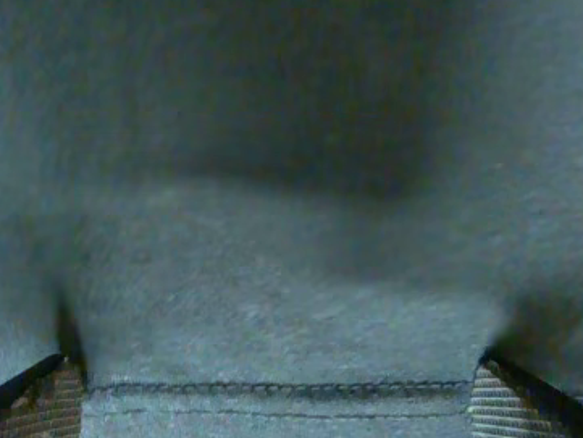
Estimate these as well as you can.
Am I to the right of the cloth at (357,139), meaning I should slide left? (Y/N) N
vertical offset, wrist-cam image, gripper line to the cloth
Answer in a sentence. It's 0.046 m up.
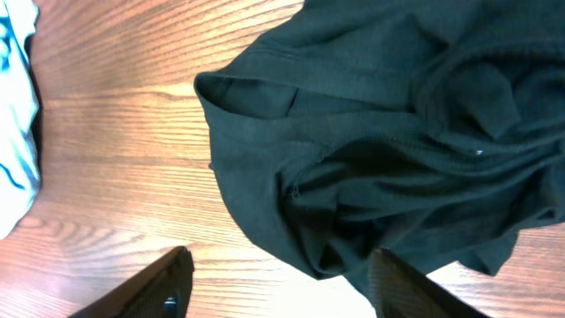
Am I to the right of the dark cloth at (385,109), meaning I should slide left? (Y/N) N
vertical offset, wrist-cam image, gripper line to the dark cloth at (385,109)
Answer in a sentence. It's 0.029 m up.
